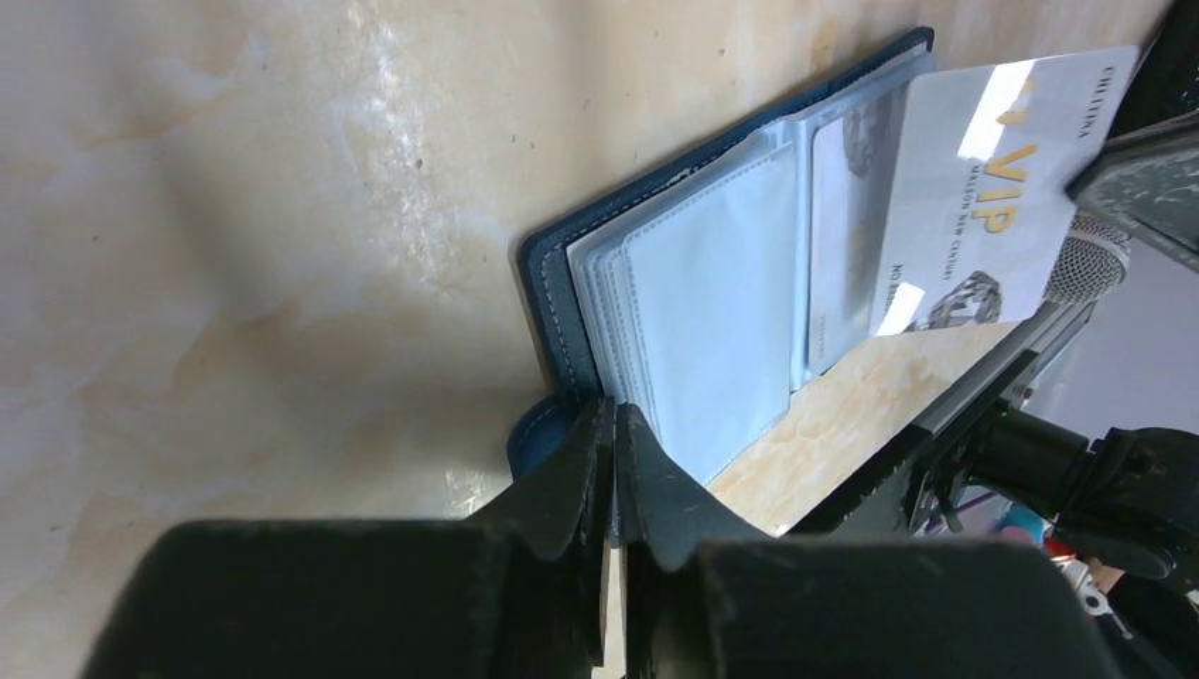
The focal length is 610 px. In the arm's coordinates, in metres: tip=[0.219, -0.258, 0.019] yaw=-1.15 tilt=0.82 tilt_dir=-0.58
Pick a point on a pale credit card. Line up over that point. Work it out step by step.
Pale credit card: pixel (1010, 120)
Going straight down, the gripper lands at: (589, 406)
Gap right in the picture ≈ 0.108 m
Gap up in the picture ≈ 0.065 m
Picture right, in the arm's axes = (cos(yaw), sin(yaw)) = (cos(-1.15), sin(-1.15)) = (0.408, -0.913)
Picture up, in the arm's axes = (-sin(yaw), cos(yaw)) = (0.913, 0.408)
Move = gap right × picture right + gap up × picture up = 0.108 × (0.408, -0.913) + 0.065 × (0.913, 0.408) = (0.103, -0.072) m
Goal = tip + move = (0.219, -0.258) + (0.103, -0.072) = (0.322, -0.330) m
Length of the move = √(0.103² + (-0.072)²) = 0.126 m
Already lined up (within 0.02 m)? 0.126 ≥ 0.02, so no
